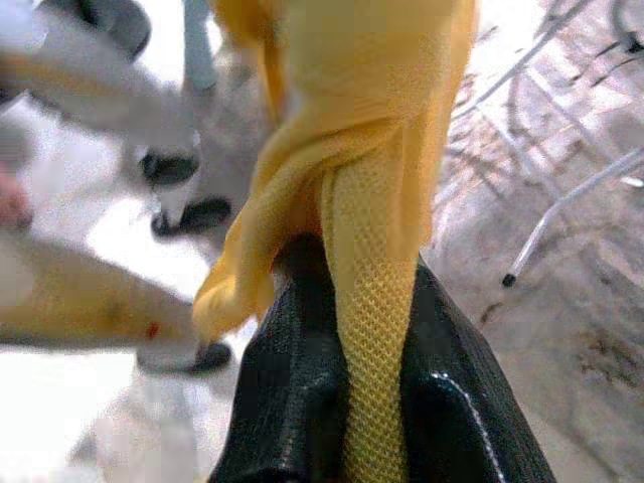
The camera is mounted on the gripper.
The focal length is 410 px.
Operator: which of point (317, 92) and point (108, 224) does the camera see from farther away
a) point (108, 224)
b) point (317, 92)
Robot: a) point (108, 224)
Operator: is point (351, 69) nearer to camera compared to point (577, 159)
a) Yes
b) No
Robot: a) Yes
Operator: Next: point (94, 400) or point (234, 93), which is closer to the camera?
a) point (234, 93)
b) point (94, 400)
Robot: b) point (94, 400)
